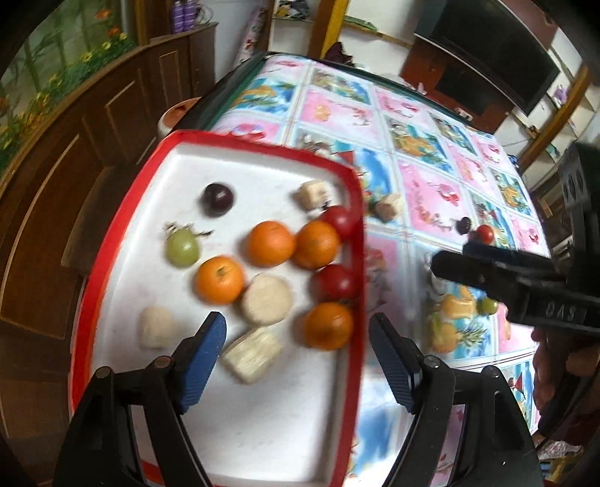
Prompt: How much jaw opening does the tomato at 334,281 require?
Response: 3.0 cm

Prompt: Between the beige chunk at 248,357 and the red-rimmed white tray at 282,430, how far is it?
Response: 6.6 cm

Prompt: Estimate the true distance between the tomato at 334,281 and the green grape at 182,244.
Response: 11.2 cm

Prompt: Give me the depth of the green grape at 182,244.
Response: 15.0 cm

